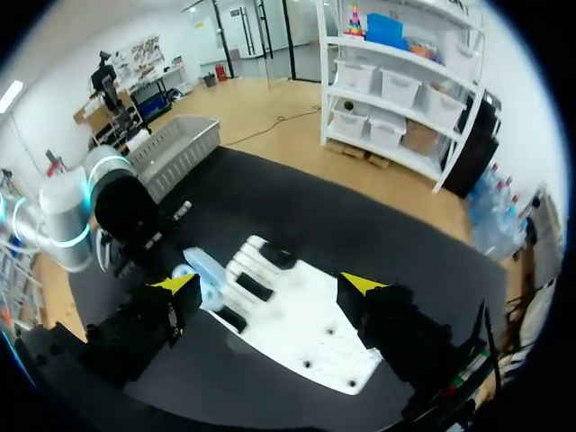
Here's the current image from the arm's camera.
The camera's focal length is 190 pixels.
Need the farther of the board at <301, 328> and pixel <347, 139> from the camera. Answer in JSON.
Answer: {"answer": "pixel <347, 139>"}
What distance is pixel <388, 123> from the camera at in metres? Answer in JSON.
Answer: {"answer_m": 1.15}
Which one's nearer, pixel <163, 122> or pixel <274, 269>? Answer in JSON.
Answer: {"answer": "pixel <274, 269>"}
